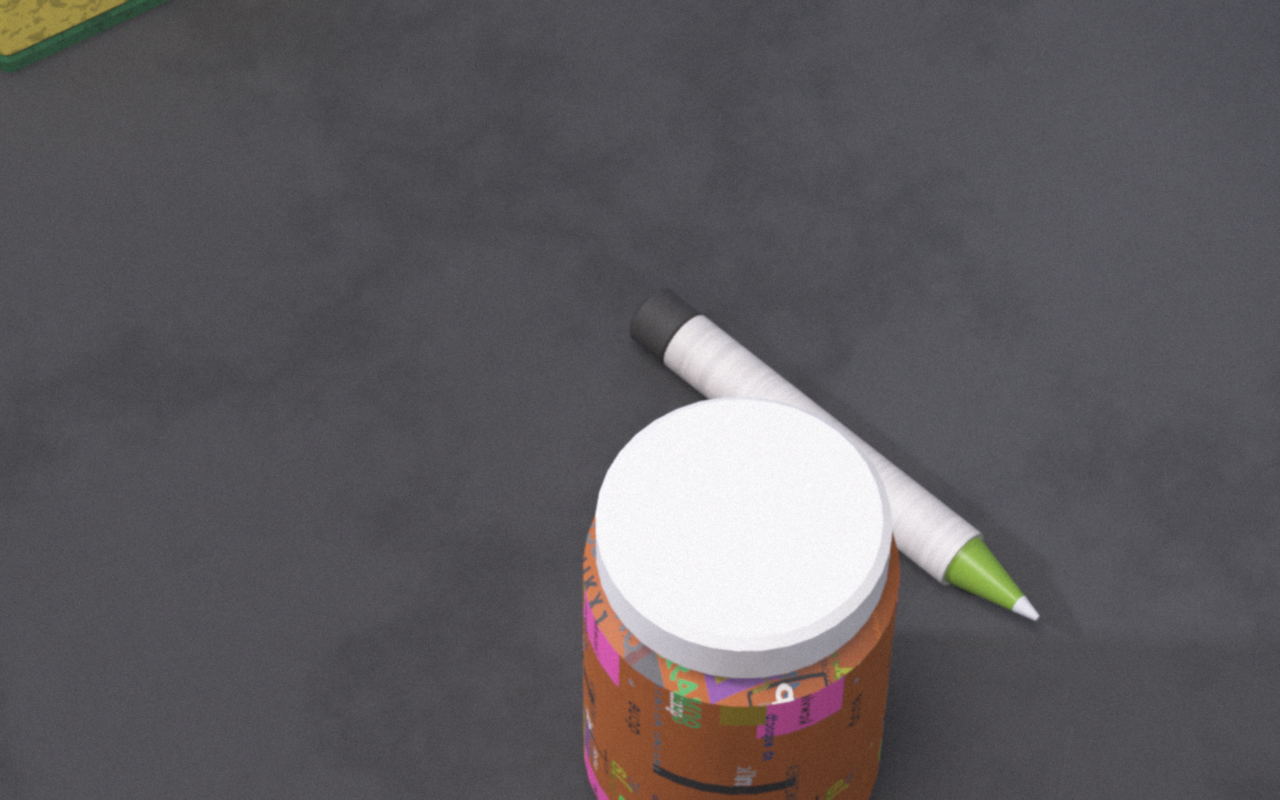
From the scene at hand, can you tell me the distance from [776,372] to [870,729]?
0.406ft

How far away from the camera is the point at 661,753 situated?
95.2cm

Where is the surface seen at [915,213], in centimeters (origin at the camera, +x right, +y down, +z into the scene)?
(6.4, -4.4, 108.9)

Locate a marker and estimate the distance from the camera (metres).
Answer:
(910, 502), 1.030 metres

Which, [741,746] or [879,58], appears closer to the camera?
[741,746]

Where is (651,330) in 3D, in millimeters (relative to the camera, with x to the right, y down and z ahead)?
(3, -16, 1057)

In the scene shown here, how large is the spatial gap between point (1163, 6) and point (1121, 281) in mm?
81

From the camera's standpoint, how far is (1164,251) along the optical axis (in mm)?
1084

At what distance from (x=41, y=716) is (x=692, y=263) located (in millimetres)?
186

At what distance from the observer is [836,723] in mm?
946

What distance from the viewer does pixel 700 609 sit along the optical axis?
0.92 meters

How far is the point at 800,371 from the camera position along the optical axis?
41.93 inches

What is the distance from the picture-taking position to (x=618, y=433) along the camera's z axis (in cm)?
105.6

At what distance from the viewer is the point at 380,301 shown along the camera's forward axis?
107.4cm

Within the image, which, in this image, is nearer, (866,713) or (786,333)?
(866,713)

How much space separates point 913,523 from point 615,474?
0.12 metres

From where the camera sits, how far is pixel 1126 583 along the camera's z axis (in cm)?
103.6
